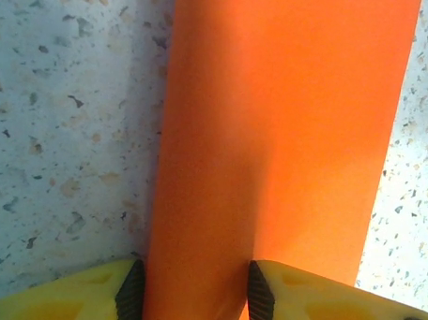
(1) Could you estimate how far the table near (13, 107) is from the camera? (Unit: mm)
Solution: 69mm.
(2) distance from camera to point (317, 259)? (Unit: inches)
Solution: 4.9in.
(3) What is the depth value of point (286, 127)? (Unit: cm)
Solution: 9.9cm.
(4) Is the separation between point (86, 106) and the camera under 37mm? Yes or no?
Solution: No.
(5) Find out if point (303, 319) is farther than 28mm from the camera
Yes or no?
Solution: Yes.
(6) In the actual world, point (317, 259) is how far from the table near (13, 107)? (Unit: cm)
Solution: 10.1cm.
